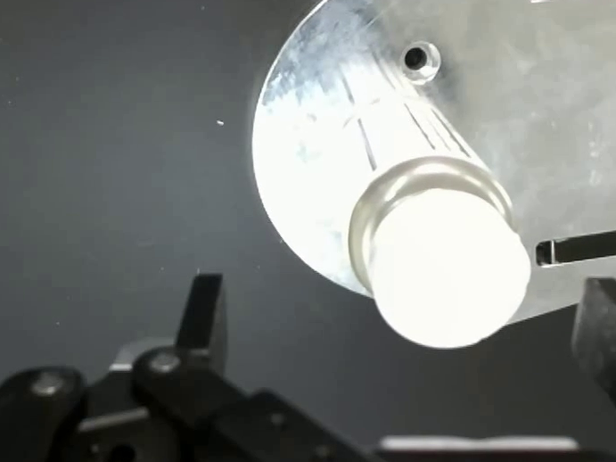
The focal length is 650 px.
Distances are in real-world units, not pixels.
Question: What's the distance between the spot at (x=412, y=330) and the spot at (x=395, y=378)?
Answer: Somewhere around 0.175 meters.

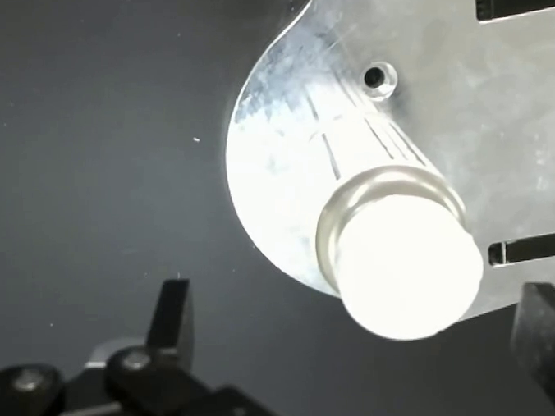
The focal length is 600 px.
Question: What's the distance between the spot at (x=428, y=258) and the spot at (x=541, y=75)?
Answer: Somewhere around 0.137 meters.

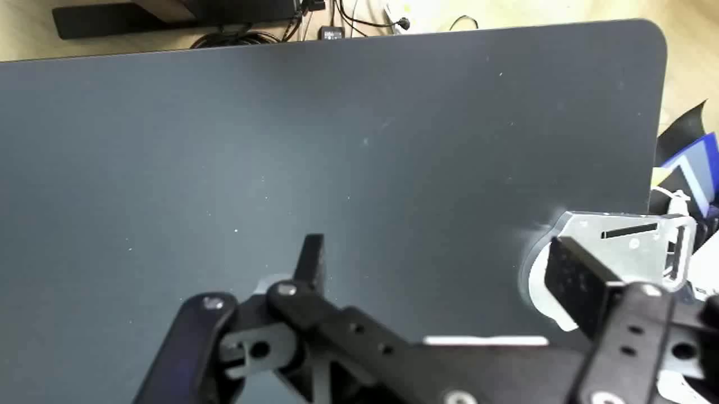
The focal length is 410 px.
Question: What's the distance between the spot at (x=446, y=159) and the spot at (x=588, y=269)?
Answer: Somewhere around 0.418 meters.

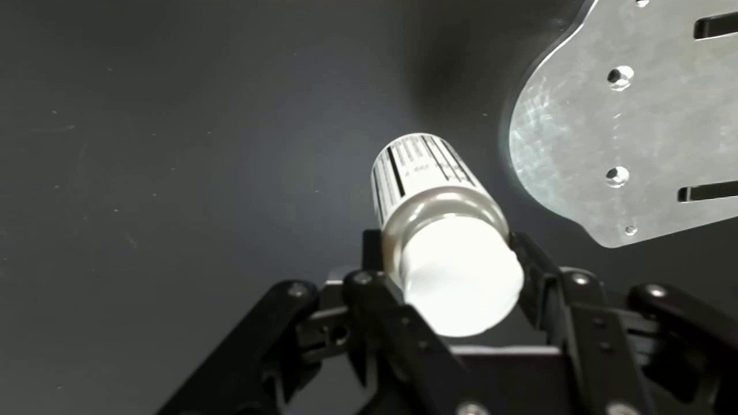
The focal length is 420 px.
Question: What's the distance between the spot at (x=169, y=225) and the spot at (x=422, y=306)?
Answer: Somewhere around 0.321 meters.

